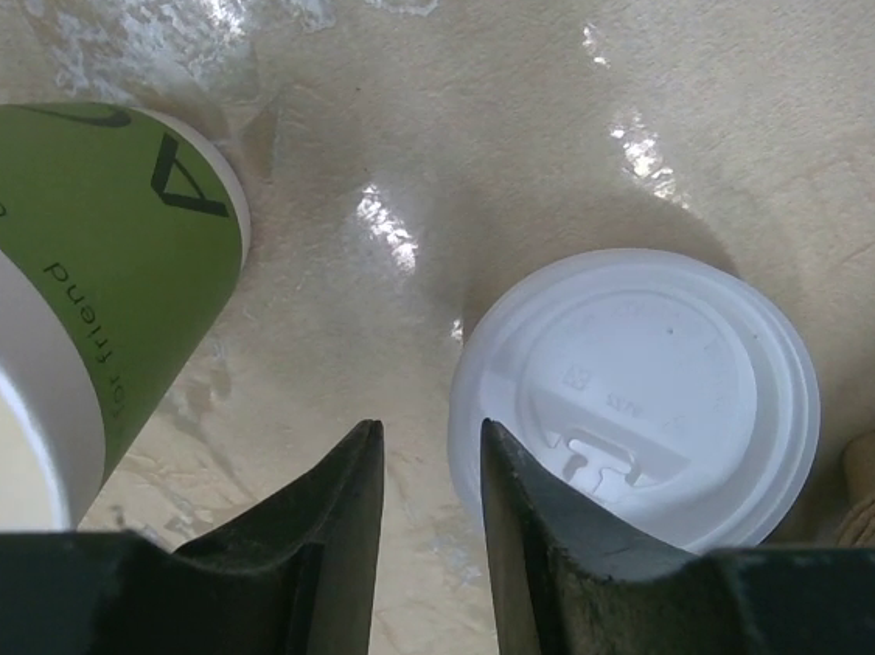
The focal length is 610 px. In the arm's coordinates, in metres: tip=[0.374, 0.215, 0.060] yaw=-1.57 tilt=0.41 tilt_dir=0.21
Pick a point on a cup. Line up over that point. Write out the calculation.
Cup: pixel (90, 236)
Where the gripper would land: (445, 345)
Offset right in the picture ~ -0.055 m
Offset up in the picture ~ 0.055 m
Picture right, in the arm's axes = (cos(yaw), sin(yaw)) = (cos(-1.57), sin(-1.57)) = (0.001, -1.000)
Picture up, in the arm's axes = (-sin(yaw), cos(yaw)) = (1.000, 0.001)
Move = offset right * picture right + offset up * picture up = -0.055 * (0.001, -1.000) + 0.055 * (1.000, 0.001) = (0.055, 0.055) m
Target = tip + move = (0.374, 0.215) + (0.055, 0.055) = (0.429, 0.270) m
Distance to move = sqrt(0.055**2 + 0.055**2) = 0.078 m
Lined up before the move (within 0.02 m)? 0.078 >= 0.02, so no
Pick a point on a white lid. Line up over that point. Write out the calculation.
White lid: pixel (653, 381)
Where the gripper would land: (445, 345)
Offset right in the picture ~ 0.060 m
Offset up in the picture ~ 0.000 m
Picture right, in the arm's axes = (cos(yaw), sin(yaw)) = (cos(-1.57), sin(-1.57)) = (0.001, -1.000)
Picture up, in the arm's axes = (-sin(yaw), cos(yaw)) = (1.000, 0.001)
Move = offset right * picture right + offset up * picture up = 0.060 * (0.001, -1.000) + 0.000 * (1.000, 0.001) = (0.000, -0.060) m
Target = tip + move = (0.374, 0.215) + (0.000, -0.060) = (0.374, 0.155) m
Distance to move = sqrt(0.000**2 + (-0.060)**2) = 0.060 m
Lined up before the move (within 0.02 m)? 0.060 >= 0.02, so no
